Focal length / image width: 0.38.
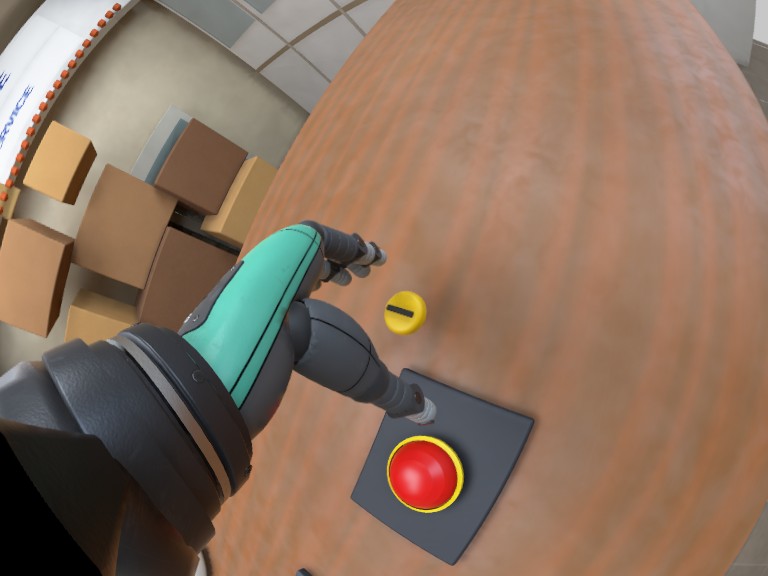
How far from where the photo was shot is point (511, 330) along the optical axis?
218 millimetres

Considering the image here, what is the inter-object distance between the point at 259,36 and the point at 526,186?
2.314 metres

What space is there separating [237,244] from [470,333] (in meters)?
1.825

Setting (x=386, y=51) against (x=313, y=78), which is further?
(x=313, y=78)

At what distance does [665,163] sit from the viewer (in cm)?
16.1

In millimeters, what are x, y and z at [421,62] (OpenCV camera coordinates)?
(67, -403, 412)

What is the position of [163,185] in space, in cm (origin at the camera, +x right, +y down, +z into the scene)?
(-122.0, -56.7, 122.5)

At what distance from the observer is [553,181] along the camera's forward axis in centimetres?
22.9

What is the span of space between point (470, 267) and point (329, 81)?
7.436 feet

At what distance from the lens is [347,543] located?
229mm

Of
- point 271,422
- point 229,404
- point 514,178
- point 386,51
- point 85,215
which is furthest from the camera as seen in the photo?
point 85,215

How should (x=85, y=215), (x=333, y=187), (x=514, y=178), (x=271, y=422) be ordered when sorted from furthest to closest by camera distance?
(x=85, y=215)
(x=333, y=187)
(x=271, y=422)
(x=514, y=178)

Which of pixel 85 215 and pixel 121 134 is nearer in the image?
pixel 85 215

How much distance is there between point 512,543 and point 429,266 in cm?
26.5

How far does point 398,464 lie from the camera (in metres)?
0.197

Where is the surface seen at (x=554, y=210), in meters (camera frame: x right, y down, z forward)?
(0.151, -0.069, 0.222)

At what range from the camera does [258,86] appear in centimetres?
202.7

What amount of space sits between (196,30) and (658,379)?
3102mm

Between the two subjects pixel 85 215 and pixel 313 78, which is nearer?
pixel 85 215

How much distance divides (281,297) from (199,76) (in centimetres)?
272.9

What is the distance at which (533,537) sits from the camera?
147mm

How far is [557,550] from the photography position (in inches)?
5.15

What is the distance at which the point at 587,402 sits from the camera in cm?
16.6
